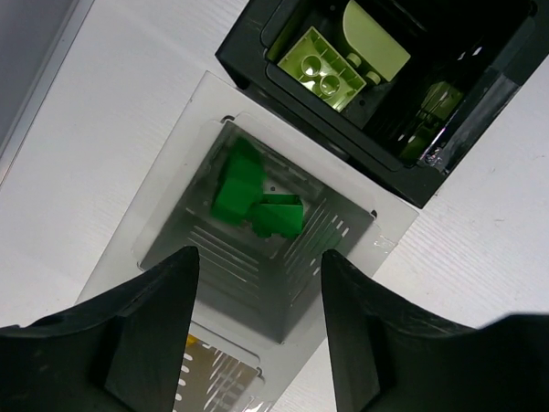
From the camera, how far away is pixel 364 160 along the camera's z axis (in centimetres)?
14.7

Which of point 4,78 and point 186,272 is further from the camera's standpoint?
point 4,78

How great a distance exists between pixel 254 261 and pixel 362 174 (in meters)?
0.112

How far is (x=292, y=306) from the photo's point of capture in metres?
0.178

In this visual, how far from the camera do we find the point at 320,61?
0.722ft

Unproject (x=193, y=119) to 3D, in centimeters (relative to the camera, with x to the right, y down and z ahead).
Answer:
(-3.2, -3.4, 14.0)

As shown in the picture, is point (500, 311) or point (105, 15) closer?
point (105, 15)

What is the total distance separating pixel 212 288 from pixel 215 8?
19.4 cm

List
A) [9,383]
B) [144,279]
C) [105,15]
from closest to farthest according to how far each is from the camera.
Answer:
[9,383]
[144,279]
[105,15]

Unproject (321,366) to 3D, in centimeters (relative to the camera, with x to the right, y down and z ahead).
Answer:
(4.2, 14.4, 31.6)

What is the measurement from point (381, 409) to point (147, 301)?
6.0 cm

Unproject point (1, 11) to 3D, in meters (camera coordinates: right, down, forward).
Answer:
(-0.184, -0.131, 0.240)

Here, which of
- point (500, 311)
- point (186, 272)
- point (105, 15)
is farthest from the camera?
point (500, 311)

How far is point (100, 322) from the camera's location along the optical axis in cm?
7.1

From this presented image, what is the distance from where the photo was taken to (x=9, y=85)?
0.256 meters

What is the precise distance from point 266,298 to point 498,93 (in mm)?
142

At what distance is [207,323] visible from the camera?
15.9cm

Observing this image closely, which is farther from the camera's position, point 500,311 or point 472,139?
point 500,311

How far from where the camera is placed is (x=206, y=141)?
0.143 meters

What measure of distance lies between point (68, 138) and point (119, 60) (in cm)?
6.9

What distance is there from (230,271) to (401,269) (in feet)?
0.540

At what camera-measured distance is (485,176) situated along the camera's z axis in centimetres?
28.3

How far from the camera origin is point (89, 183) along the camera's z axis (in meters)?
0.272
